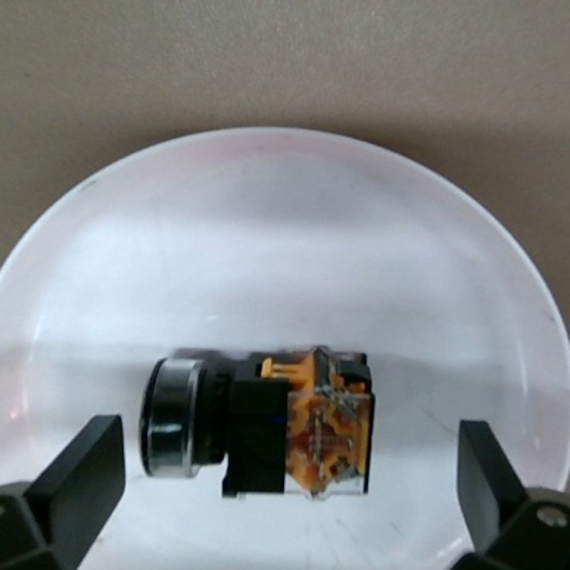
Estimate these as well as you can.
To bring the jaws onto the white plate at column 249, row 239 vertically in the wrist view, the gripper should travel 0.054 metres up.
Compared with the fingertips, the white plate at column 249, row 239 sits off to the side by 0.015 metres left.
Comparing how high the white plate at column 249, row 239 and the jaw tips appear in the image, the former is higher.
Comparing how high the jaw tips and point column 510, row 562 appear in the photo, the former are higher.
